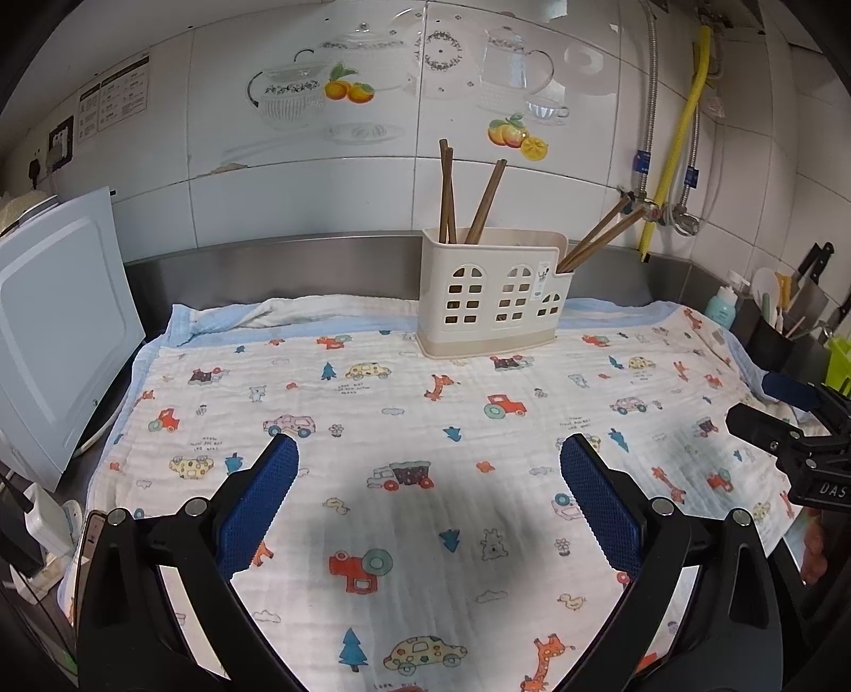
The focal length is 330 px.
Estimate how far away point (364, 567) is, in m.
0.187
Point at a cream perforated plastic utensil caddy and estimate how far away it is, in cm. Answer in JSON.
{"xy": [492, 296], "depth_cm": 36.0}
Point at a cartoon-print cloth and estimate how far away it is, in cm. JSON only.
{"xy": [430, 551], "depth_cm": 20.2}
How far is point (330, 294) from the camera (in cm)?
45.2
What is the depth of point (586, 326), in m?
0.486
